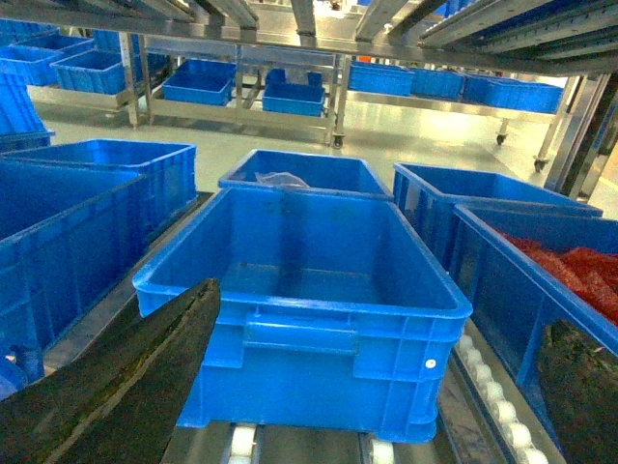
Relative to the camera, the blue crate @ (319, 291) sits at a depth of 71 centimetres.
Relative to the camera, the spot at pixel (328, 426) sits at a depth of 40 centimetres.
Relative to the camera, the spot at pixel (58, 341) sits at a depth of 49 centimetres.
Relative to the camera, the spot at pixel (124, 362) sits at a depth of 7 centimetres.
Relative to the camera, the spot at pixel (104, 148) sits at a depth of 108 centimetres.
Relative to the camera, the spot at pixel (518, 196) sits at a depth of 102 centimetres.
